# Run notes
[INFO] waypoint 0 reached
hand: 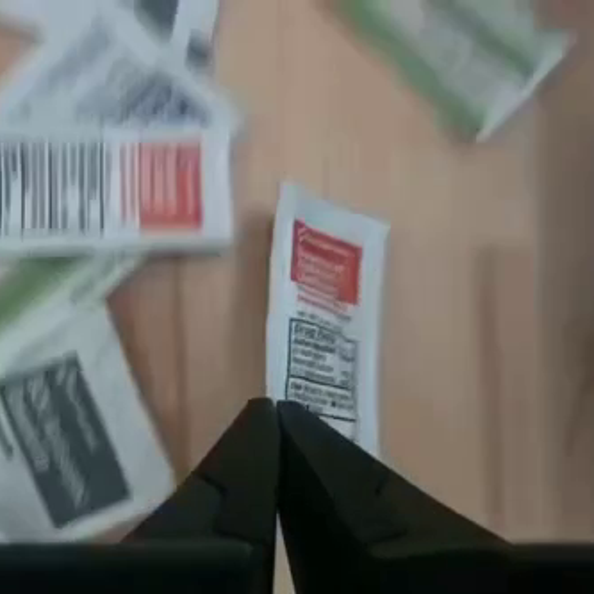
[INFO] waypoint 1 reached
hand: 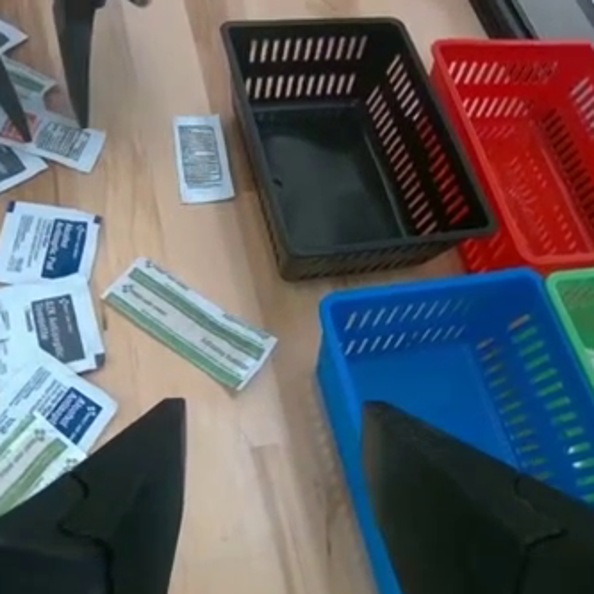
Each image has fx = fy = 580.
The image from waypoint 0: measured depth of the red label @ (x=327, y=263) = 14.6 cm
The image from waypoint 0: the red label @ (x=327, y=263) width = 1.8 cm
